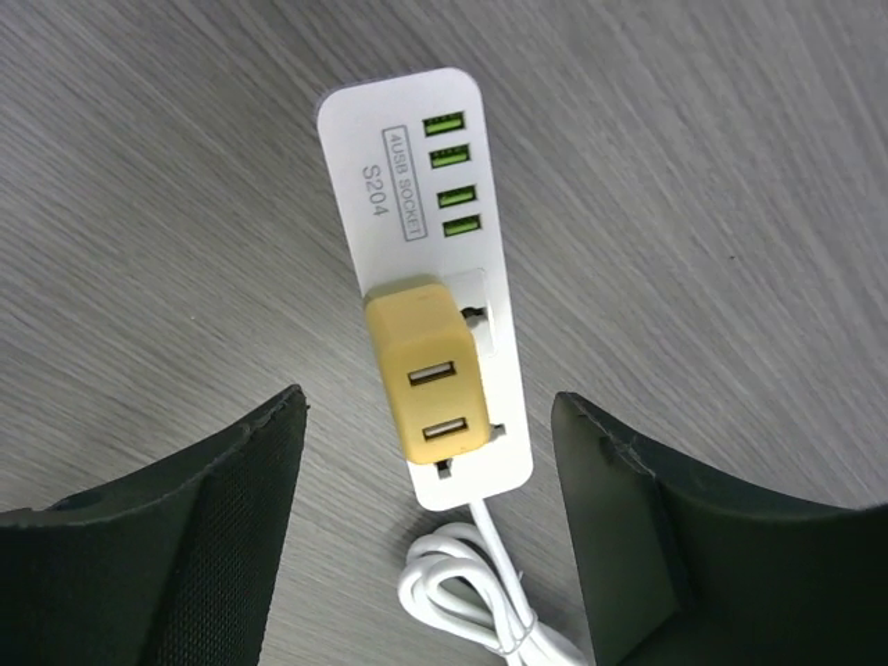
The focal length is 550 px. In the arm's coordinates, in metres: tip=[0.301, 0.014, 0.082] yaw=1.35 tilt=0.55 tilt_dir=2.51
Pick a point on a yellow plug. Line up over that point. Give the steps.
Yellow plug: at (423, 372)
Where the gripper would land: (432, 402)
Error right in the image ≈ -0.004 m
Error up in the image ≈ 0.011 m
Image right, in the arm's axes = (cos(yaw), sin(yaw)) = (cos(1.35), sin(1.35)) = (0.219, 0.976)
Image up, in the arm's axes = (-sin(yaw), cos(yaw)) = (-0.976, 0.219)
Move = error right × image right + error up × image up = -0.004 × (0.219, 0.976) + 0.011 × (-0.976, 0.219) = (-0.012, -0.001) m
New position = tip + move = (0.301, 0.014) + (-0.012, -0.001) = (0.289, 0.013) m
Length of the move = √((-0.012)² + (-0.001)²) = 0.012 m
Already lined up (within 0.02 m)? 0.012 < 0.02, so yes
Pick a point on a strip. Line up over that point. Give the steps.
Strip: at (414, 181)
Where the gripper would land: (432, 402)
Error right in the image ≈ 0.003 m
Error up in the image ≈ 0.055 m
Image right, in the arm's axes = (cos(yaw), sin(yaw)) = (cos(1.35), sin(1.35)) = (0.219, 0.976)
Image up, in the arm's axes = (-sin(yaw), cos(yaw)) = (-0.976, 0.219)
Move = error right × image right + error up × image up = 0.003 × (0.219, 0.976) + 0.055 × (-0.976, 0.219) = (-0.053, 0.015) m
New position = tip + move = (0.301, 0.014) + (-0.053, 0.015) = (0.248, 0.029) m
Length of the move = √((-0.053)² + 0.015²) = 0.055 m
Already lined up (within 0.02 m)? 0.055 ≥ 0.02, so no
